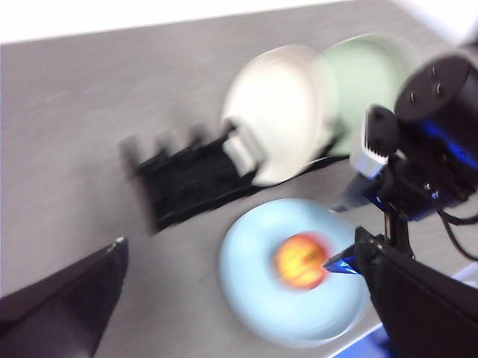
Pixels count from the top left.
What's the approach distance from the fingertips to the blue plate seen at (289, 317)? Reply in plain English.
The approach-axis offset between the TCP and the blue plate seen at (289, 317) is 9.0 in.
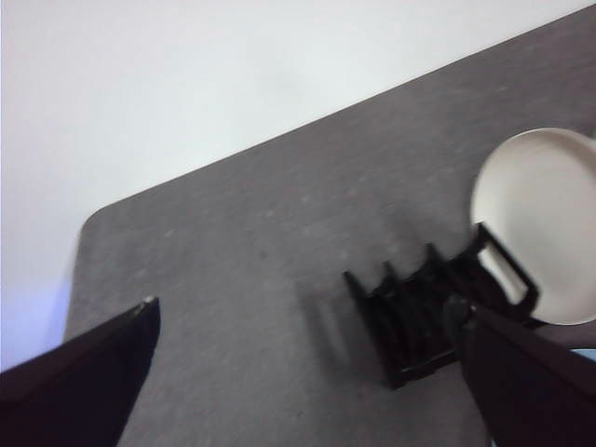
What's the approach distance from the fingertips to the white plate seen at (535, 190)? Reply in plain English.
The approach-axis offset between the TCP and the white plate seen at (535, 190) is 13.5 in.
